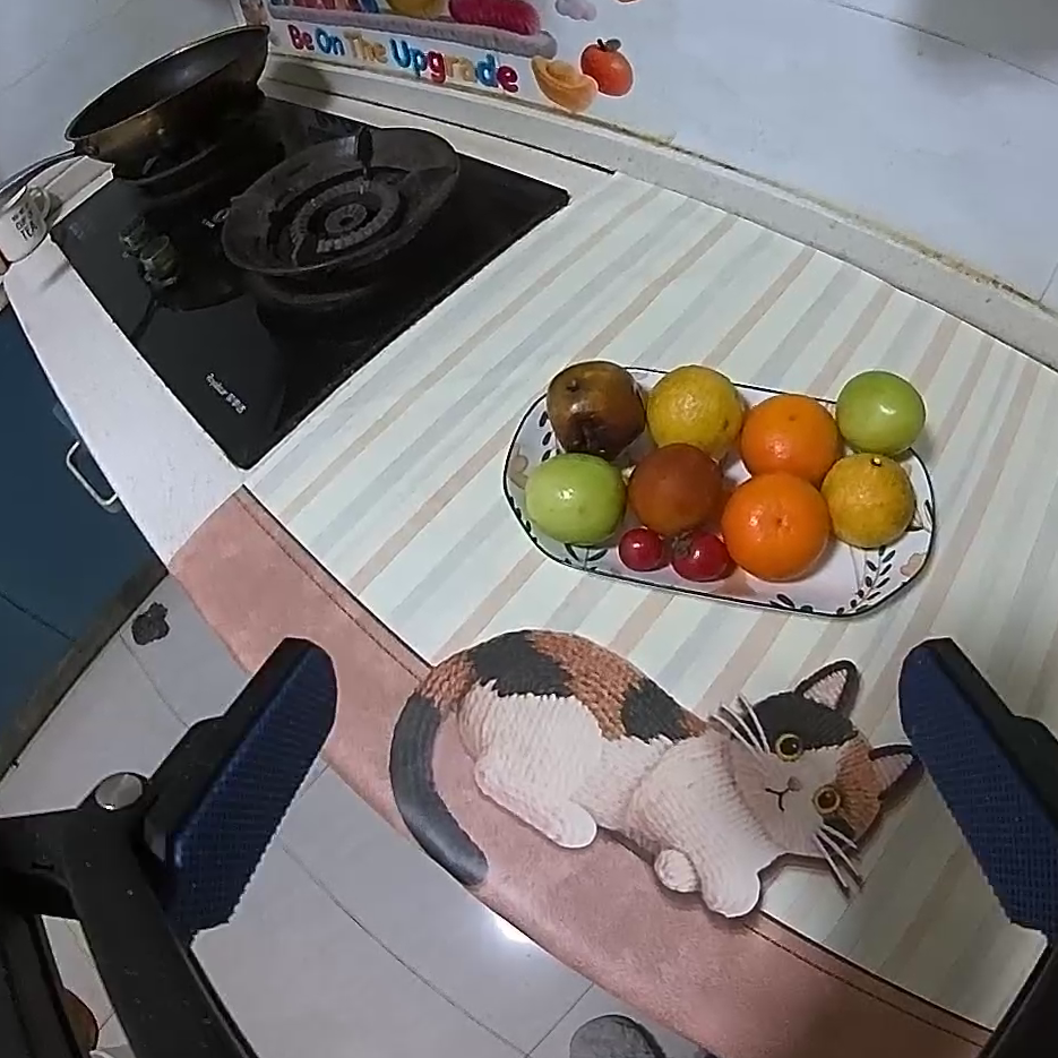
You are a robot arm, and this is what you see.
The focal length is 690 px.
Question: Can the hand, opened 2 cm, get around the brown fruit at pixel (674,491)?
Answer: no

